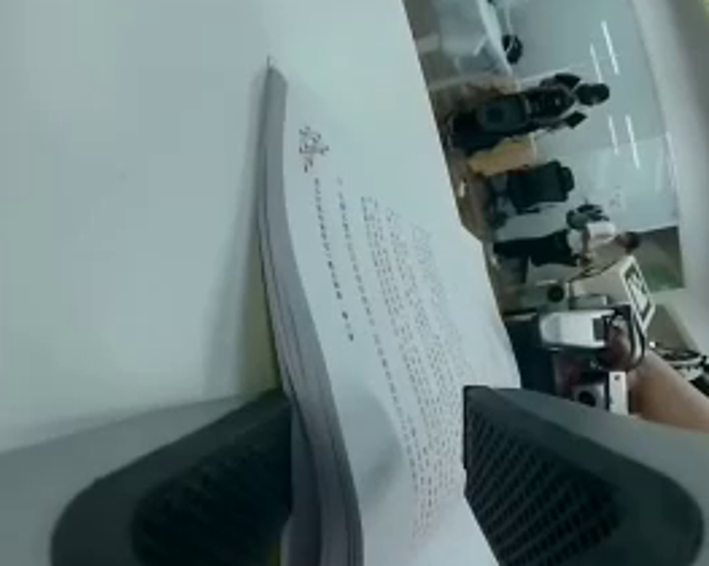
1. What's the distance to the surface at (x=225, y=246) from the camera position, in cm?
11.3
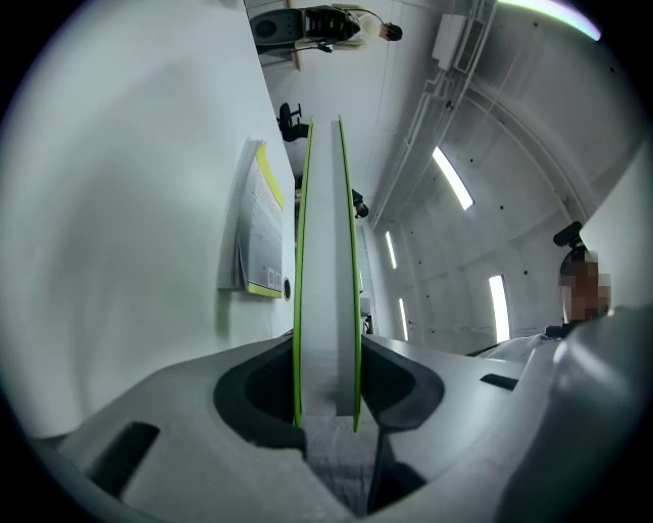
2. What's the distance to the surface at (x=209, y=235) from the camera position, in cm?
14.5
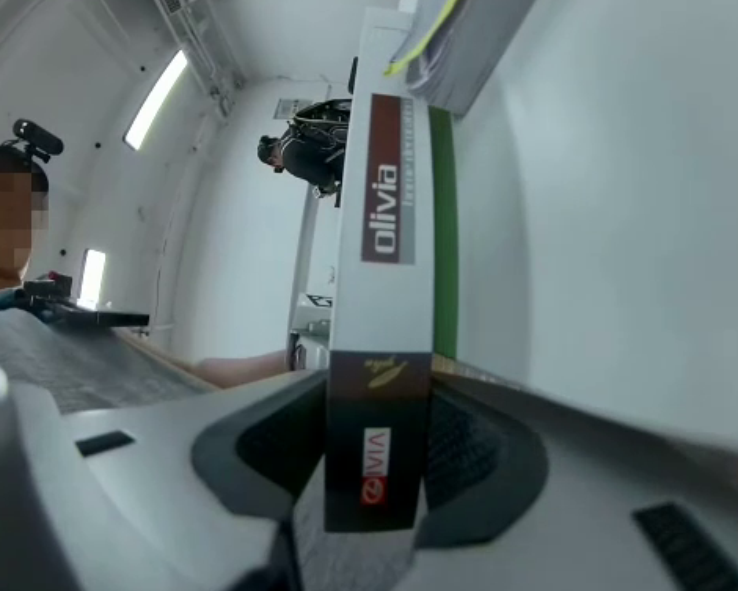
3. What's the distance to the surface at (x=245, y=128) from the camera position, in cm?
274.2
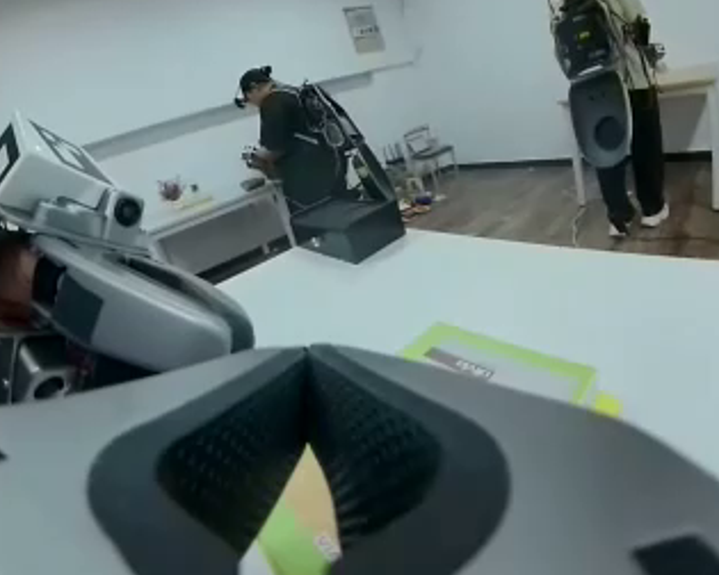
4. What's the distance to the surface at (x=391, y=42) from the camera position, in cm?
327.6
